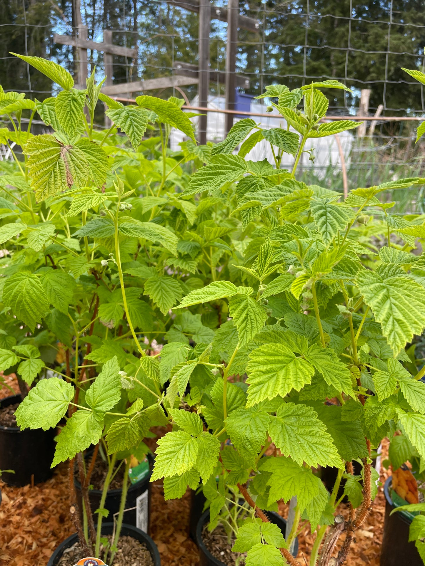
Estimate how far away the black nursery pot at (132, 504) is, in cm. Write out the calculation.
Edge pixels: (76, 493), (150, 493)
True span ≈ 25.9 cm
Apparent span = 150 − 76 = 74 px
Focal length ≈ 420 px
Distance from the camera = focal length × true span / apparent span = 420 × 25.9 / 74 = 147.0 cm
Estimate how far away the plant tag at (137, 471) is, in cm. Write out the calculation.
Edge pixels: (129, 478), (149, 465)
True span ≈ 8.4 cm
Apparent span = √((149 − 129)² + (478 − 465)²) = 24 px
Distance from the camera = focal length × true span / apparent span = 420 × 8.4 / 24 = 147.0 cm
